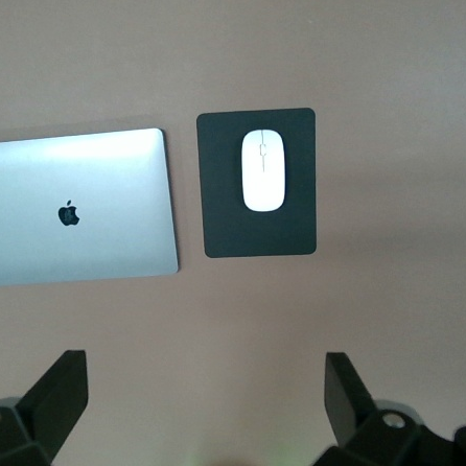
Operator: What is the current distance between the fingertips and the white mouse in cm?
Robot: 42.8
